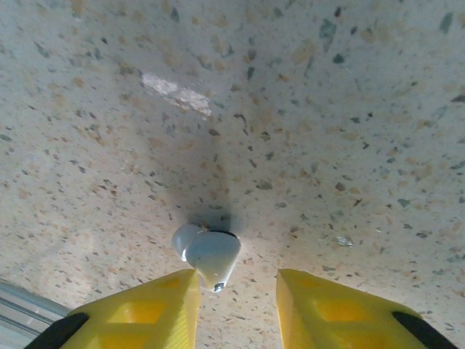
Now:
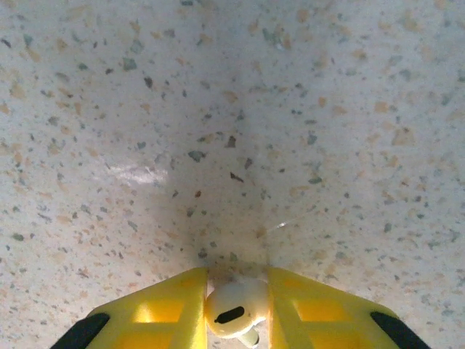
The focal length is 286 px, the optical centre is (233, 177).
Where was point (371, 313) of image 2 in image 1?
on the gripper
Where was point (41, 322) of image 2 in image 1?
[419, 233]
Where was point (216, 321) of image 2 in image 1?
moved
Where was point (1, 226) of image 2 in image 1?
out of view
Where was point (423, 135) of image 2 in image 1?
out of view
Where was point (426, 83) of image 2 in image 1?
out of view
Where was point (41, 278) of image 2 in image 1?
out of view
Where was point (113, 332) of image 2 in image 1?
on the gripper
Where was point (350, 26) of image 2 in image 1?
out of view
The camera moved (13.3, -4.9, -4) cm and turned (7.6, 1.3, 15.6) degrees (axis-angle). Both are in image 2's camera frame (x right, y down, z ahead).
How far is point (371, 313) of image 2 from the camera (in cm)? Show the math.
In image 1: it moves with the camera, so can't triangulate
Depth ≈ 6.2 cm
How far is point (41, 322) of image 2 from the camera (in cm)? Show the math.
In image 1: (419, 233)
Lens distortion: small
Without the rotation = (419, 233) rotated by (-7.6, -1.3, -15.6) degrees = (427, 219)
Disparity in x = 427 - 41 = 386 px
Pixels from centre = 427 - 233 = 194 px
Depth = (focal length × move right - pixels from centre × move ahead) / disparity = (286 × 13.3 - 194 × (-4)) / 386 = (3803.8 - (-776)) / 386 = 4579.8 / 386 = 11.9 cm
